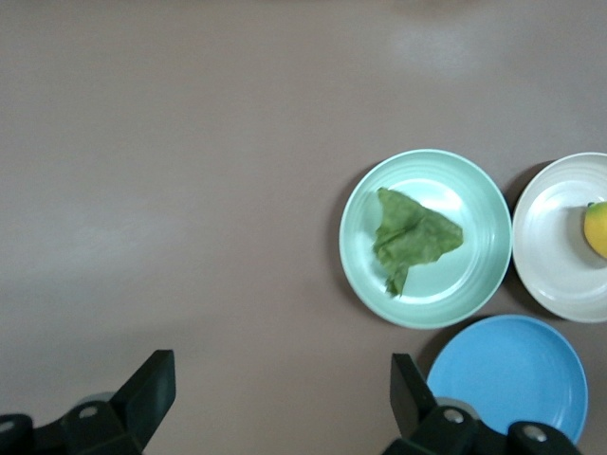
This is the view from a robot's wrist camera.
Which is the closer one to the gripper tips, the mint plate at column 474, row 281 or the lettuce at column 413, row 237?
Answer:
lettuce
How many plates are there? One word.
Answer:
Three
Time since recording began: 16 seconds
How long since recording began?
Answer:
16 seconds
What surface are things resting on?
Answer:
A plain grey-brown surface
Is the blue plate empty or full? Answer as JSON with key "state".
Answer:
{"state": "empty"}
